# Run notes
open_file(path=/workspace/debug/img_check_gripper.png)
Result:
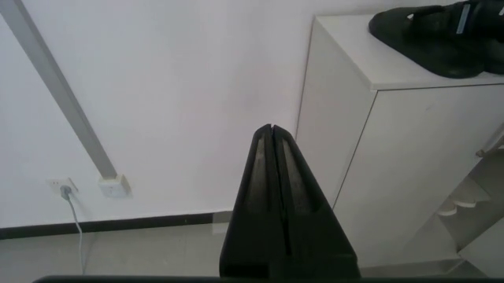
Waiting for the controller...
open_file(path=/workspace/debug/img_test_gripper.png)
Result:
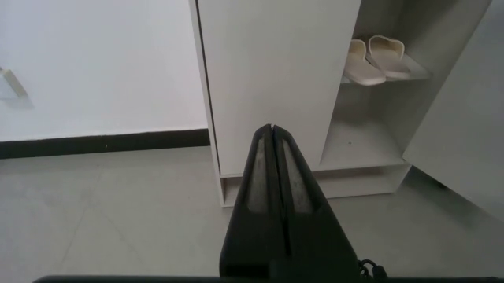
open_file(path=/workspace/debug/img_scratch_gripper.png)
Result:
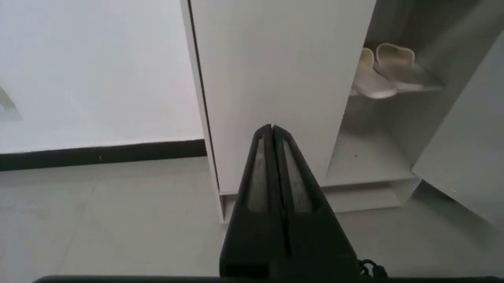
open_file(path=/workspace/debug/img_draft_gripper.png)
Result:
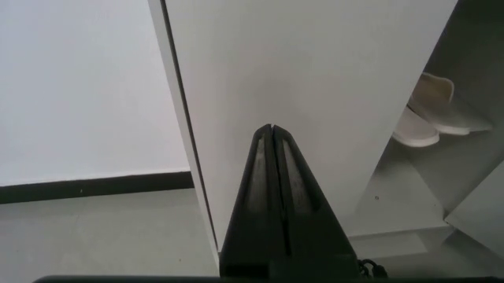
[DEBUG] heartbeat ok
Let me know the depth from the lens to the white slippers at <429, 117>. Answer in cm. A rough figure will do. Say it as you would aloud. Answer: forty centimetres
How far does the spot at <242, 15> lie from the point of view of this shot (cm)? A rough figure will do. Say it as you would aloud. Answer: nineteen centimetres
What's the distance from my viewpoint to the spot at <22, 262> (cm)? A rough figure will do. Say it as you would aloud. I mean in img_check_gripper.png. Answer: ninety-one centimetres
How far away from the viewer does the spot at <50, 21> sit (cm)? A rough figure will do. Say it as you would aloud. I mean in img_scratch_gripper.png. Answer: fifty-six centimetres
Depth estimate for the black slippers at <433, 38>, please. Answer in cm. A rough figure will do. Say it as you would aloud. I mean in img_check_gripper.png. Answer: thirty-seven centimetres
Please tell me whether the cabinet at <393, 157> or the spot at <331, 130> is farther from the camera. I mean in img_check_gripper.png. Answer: the spot at <331, 130>
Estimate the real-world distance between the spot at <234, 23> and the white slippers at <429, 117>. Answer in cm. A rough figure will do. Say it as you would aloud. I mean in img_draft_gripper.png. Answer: thirty-six centimetres
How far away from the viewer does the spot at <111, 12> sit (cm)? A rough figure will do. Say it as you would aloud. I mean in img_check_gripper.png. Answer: forty-nine centimetres
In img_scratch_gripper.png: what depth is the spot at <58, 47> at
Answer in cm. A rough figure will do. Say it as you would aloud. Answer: fifty-nine centimetres
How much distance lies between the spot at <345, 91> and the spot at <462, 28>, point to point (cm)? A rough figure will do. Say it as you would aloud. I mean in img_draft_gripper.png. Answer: forty-one centimetres
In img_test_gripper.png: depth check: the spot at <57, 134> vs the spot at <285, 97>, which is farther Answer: the spot at <57, 134>
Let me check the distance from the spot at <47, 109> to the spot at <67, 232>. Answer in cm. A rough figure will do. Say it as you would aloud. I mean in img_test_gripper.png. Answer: thirty-six centimetres
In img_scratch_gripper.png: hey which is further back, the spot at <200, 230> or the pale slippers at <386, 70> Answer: the spot at <200, 230>
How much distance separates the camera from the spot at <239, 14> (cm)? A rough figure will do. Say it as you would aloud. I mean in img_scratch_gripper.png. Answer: thirty-two centimetres
